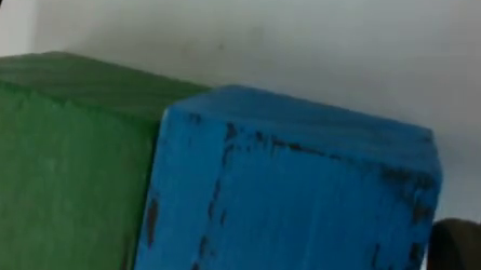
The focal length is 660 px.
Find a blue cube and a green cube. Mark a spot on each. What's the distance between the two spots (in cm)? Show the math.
Blue cube: pixel (288, 218), depth ~ 11.6 cm
Green cube: pixel (41, 139), depth ~ 12.9 cm
Gap in the image plane ~ 4.9 cm
Depth gap = 12.9 - 11.6 = 1.3 cm
Distance = sqrt(gap in the image plane**2 + depth gap**2) = sqrt(4.9**2 + 1.3**2) = 5.1 cm
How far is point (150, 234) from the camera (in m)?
0.123
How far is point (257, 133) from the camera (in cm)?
11.6
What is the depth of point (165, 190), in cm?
12.2
